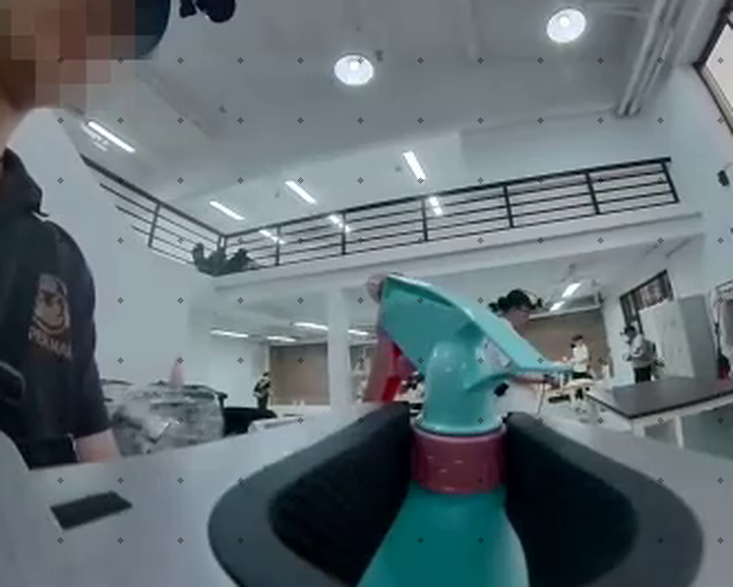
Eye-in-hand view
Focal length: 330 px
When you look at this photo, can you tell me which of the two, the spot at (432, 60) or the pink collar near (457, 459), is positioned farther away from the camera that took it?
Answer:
the spot at (432, 60)
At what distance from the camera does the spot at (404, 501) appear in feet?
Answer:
roughly 0.4 feet
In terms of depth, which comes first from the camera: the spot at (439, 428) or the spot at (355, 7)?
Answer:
the spot at (439, 428)
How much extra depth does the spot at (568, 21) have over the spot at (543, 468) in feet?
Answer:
roughly 8.4 feet
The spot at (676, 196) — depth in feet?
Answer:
roughly 9.7 feet
